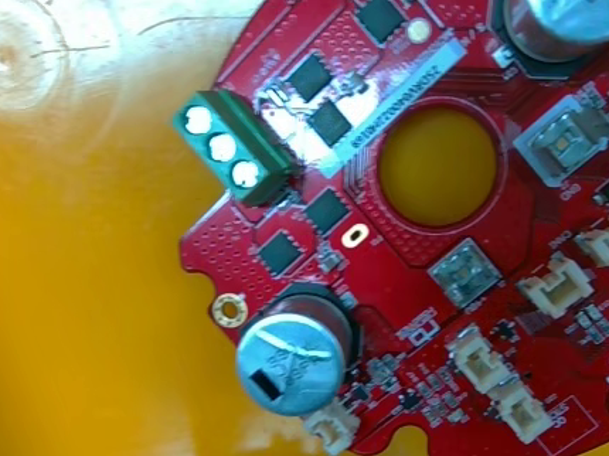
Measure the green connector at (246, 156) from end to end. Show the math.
True size ≈ 1.8 cm
Opposite edges: (193, 96), (276, 191)
Size in pixels = √((276 - 193)² + (191 - 96)²) = 126 px
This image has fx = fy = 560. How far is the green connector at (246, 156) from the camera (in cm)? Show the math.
Depth = focal length × true size / size in pixels = 560 × 1.8 / 126 = 8.0 cm
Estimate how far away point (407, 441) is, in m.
0.112
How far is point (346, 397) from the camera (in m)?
0.098
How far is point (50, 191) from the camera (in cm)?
9.9
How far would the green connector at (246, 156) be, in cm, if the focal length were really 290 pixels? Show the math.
Depth = focal length × true size / size in pixels = 290 × 1.8 / 126 = 4.1 cm
